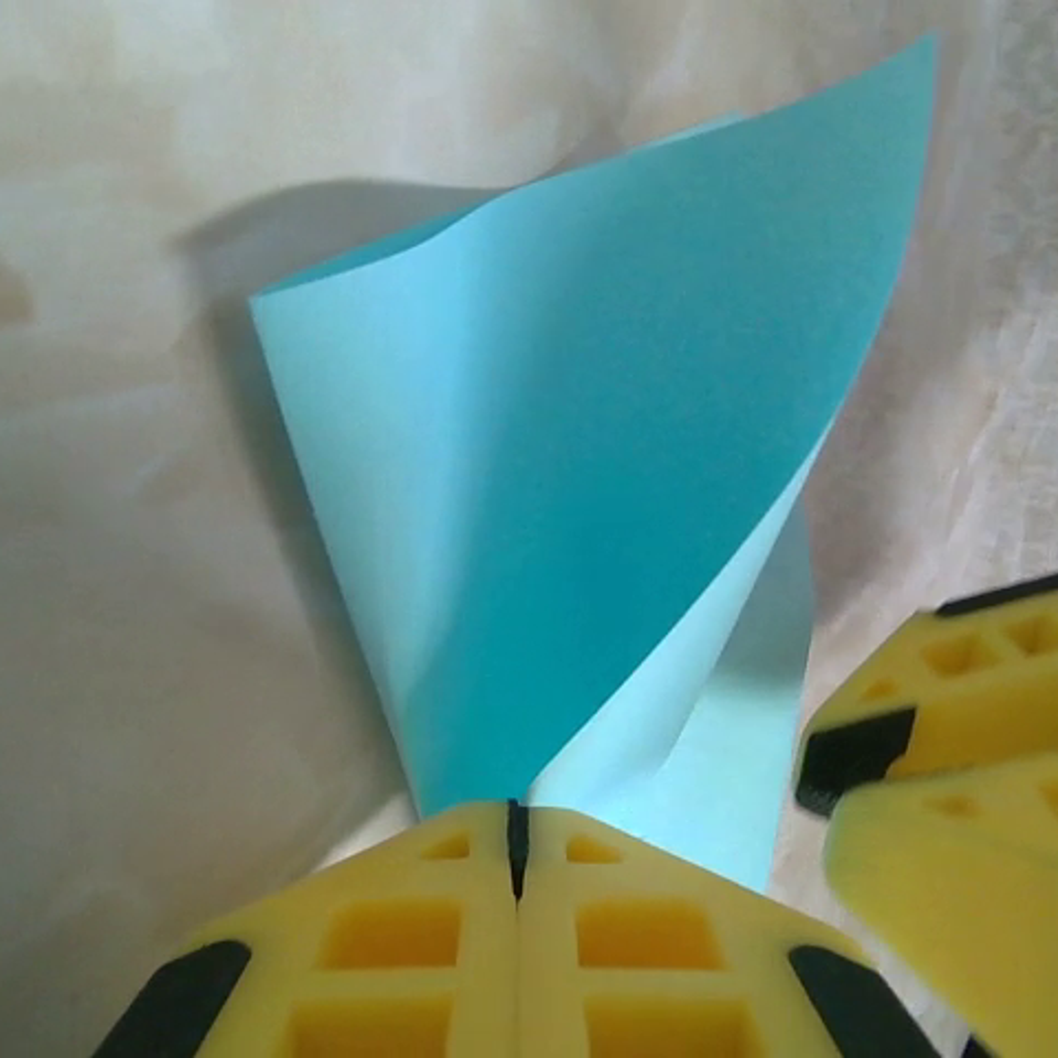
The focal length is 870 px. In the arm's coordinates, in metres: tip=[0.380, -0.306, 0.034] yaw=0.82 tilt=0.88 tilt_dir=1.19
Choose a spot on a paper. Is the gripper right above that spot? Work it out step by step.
Paper: at (563, 395)
Going straight down, the gripper lands at: (414, 803)
Error right in the picture: about 0.007 m
Error up in the picture: about 0.049 m
Picture right, in the arm's axes = (cos(yaw), sin(yaw)) = (cos(0.82), sin(0.82)) = (0.682, 0.731)
Picture up, in the arm's axes = (-sin(yaw), cos(yaw)) = (-0.731, 0.682)
Move = error right * picture right + error up * picture up = 0.007 * (0.682, 0.731) + 0.049 * (-0.731, 0.682) = (-0.031, 0.039) m
New position = tip + move = (0.380, -0.306) + (-0.031, 0.039) = (0.349, -0.267) m
Length of the move = sqrt((-0.031)^2 + 0.039^2) = 0.050 m
Lined up (within 0.02 m)? 0.050 >= 0.02, so no
